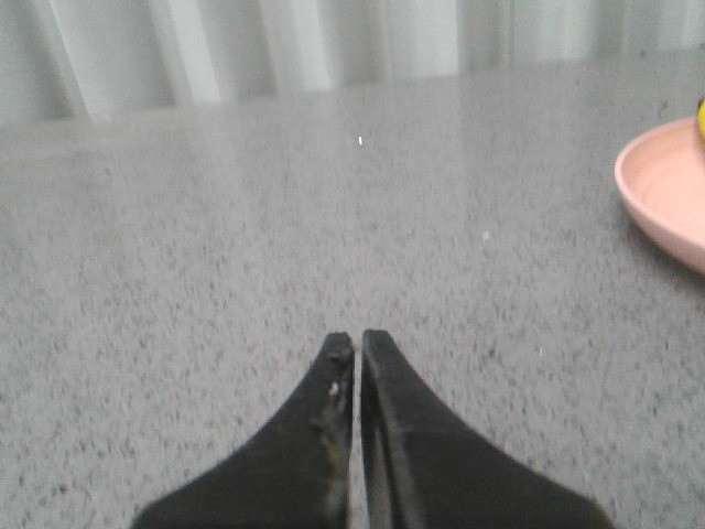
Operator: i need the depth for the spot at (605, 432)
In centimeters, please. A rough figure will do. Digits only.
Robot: 18
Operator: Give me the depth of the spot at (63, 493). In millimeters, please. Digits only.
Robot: 184
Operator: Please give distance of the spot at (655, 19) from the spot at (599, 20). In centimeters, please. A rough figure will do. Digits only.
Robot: 6
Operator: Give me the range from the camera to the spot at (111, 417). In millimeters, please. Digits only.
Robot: 213
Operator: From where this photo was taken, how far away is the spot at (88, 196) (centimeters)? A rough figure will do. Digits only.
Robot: 44
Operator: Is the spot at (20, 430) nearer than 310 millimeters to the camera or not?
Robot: yes
